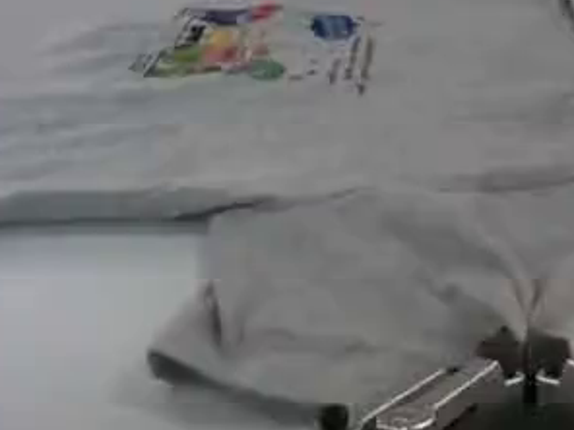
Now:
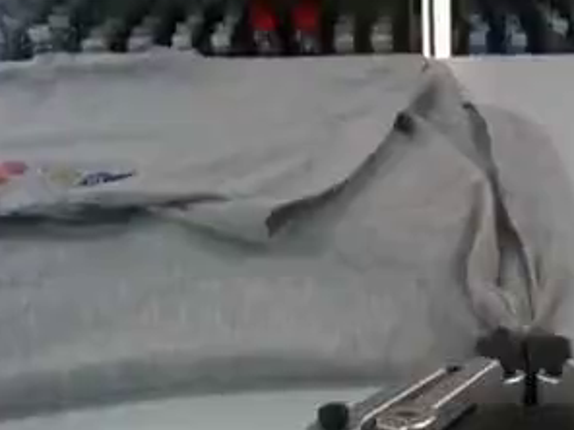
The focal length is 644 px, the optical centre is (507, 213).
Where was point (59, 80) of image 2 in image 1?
out of view
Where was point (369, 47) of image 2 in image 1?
out of view
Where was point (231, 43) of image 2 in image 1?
out of view
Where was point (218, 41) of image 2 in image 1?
out of view
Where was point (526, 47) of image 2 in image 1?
out of view
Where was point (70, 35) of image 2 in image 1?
out of view
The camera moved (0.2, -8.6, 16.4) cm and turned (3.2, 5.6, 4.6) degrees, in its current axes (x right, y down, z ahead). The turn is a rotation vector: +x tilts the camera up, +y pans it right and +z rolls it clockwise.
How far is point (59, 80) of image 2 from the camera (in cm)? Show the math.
Match in image 1: out of view, so can't triangulate
Depth by eye ≈ 40.9 cm
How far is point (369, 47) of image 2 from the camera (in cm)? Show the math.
Match in image 1: out of view, so can't triangulate
Depth by eye ≈ 124.0 cm
